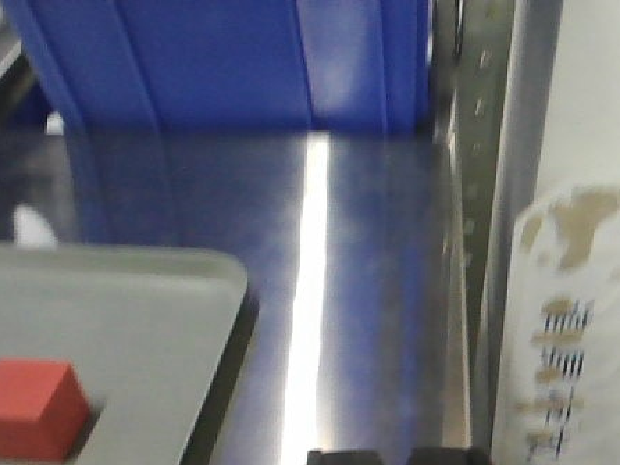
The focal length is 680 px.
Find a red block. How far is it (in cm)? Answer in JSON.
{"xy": [25, 412], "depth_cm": 29.0}
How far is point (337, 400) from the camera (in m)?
0.349
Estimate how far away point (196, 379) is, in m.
0.355
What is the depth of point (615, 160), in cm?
79.4
